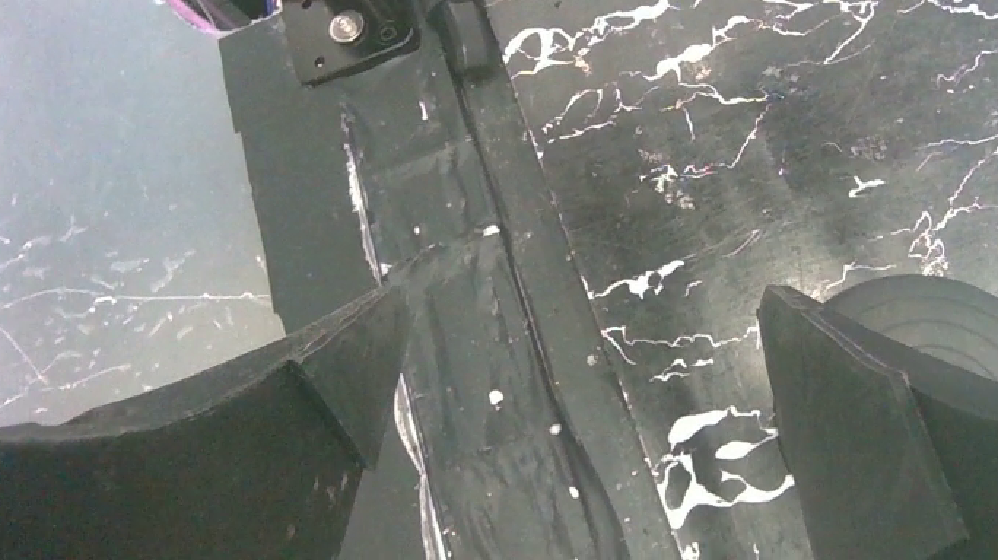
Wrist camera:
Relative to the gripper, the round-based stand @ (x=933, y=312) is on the right.
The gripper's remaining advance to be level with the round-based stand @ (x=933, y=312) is 5.2 centimeters.
